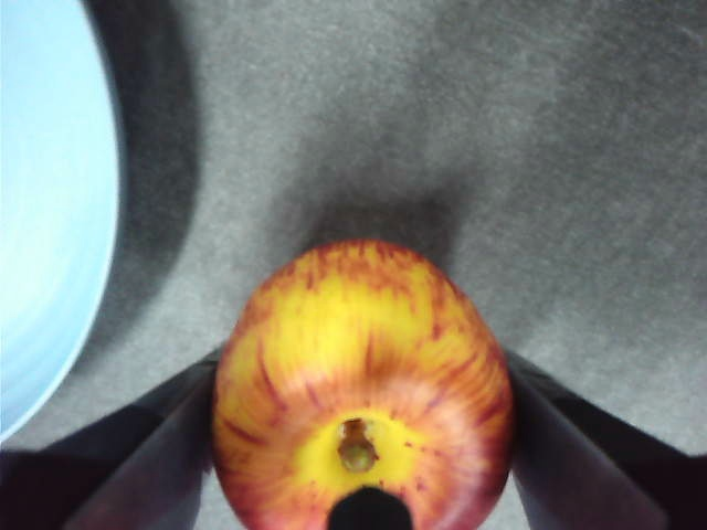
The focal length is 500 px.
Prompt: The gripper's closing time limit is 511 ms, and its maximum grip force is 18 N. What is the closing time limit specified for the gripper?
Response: 511 ms.

Prompt: Compared with the surface at x=160, y=412, is the surface at x=562, y=275 farther from the camera? (yes/no)
Response: Yes

Prompt: What is the distance between the camera and the surface at x=65, y=500? Give it in inches.
Response: 2.6 inches

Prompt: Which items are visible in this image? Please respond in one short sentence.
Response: A red and yellow apple, part of a light blue round object, a grey surface and parts of a dark gripper are visible.

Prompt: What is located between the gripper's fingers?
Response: A red and yellow apple.

Prompt: What's the range from the camera to the apple located at x=365, y=377? Give it in inches.
Response: 3.5 inches

Prompt: In this picture, how far from the camera is the surface at x=515, y=44? Give it in inches.
Response: 5.6 inches

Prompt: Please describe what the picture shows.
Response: The picture shows a red and yellow apple between the dark fingers of a gripper above a grey surface, with part of a light blue round object at the left edge.

